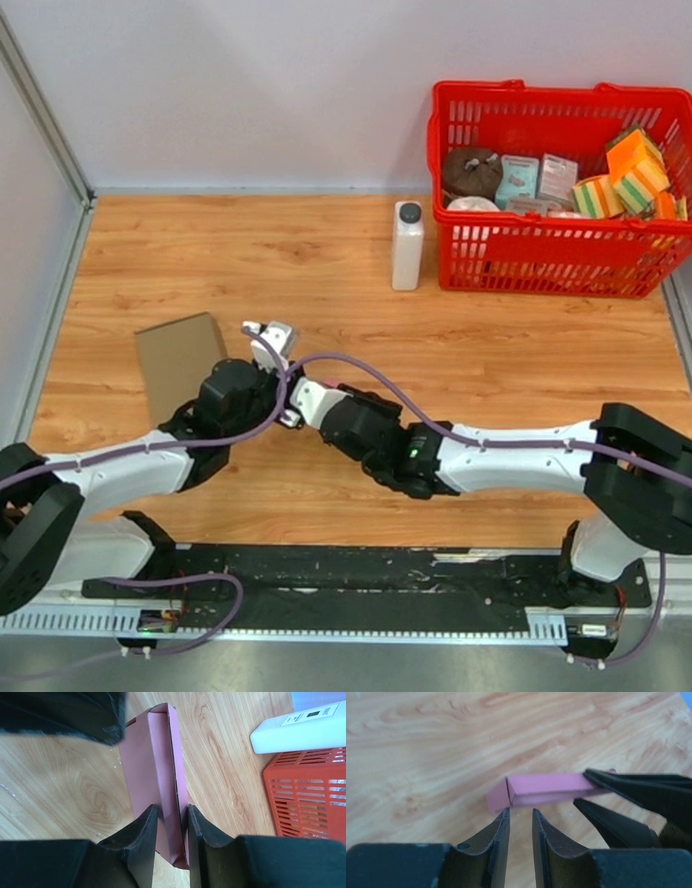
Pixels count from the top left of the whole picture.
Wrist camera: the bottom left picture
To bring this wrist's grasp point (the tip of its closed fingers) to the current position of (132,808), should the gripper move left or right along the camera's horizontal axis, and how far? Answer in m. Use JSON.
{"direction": "left", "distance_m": 0.039}

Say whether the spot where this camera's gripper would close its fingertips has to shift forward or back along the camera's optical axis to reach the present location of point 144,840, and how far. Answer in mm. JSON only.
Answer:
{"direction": "back", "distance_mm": 68}

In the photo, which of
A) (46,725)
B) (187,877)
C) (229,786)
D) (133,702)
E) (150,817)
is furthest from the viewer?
(229,786)

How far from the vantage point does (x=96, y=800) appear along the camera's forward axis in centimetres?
18.1

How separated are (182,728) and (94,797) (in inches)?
5.76

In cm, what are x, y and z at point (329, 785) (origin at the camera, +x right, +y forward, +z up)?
(26.2, 28.7, 0.6)

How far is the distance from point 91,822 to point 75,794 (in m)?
0.033

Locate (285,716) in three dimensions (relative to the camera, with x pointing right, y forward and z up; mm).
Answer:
(216, 328, 137)

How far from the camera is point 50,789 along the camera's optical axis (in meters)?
0.157

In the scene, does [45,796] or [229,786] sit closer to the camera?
[45,796]

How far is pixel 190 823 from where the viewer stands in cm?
10.2

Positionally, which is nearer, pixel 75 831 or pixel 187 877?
pixel 75 831

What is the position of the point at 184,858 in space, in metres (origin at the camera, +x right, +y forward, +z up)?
(0.011, 0.143, -0.057)

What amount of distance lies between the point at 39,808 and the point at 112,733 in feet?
0.354

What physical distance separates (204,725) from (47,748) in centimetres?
20.8

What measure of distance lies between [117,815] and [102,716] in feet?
0.424

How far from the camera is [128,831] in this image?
89 mm

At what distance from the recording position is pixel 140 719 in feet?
0.440

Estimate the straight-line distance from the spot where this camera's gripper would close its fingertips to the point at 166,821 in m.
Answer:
0.016

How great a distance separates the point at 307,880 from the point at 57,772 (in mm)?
184

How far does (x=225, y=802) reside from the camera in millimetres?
315

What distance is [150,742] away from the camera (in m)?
0.128

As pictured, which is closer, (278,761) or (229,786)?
(229,786)

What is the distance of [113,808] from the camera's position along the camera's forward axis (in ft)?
0.633

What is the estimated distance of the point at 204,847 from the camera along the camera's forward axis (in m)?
0.066

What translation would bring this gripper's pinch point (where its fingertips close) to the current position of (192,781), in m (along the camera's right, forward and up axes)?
(0.038, 0.113, 0.029)

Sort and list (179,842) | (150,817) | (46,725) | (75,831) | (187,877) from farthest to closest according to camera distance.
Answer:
1. (187,877)
2. (75,831)
3. (179,842)
4. (150,817)
5. (46,725)
